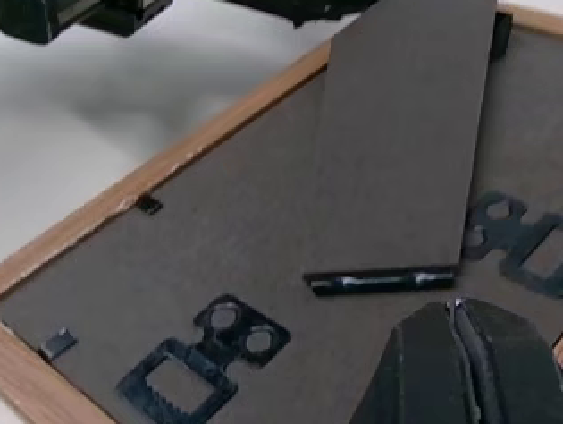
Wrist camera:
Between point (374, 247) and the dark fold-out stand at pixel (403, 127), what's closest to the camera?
point (374, 247)
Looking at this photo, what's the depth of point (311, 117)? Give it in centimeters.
~18.7 centimeters
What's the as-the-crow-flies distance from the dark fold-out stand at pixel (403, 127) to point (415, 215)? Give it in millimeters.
~29 millimeters
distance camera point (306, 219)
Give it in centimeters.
~15.8 centimeters
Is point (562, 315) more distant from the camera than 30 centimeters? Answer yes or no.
no
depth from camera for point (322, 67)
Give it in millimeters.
~207 millimeters
